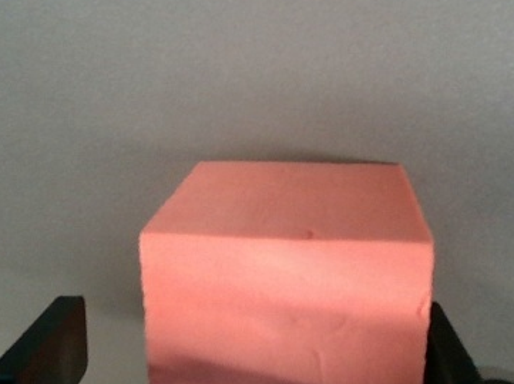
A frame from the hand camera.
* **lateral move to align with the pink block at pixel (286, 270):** 1 centimetre right
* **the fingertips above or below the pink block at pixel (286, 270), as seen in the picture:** below
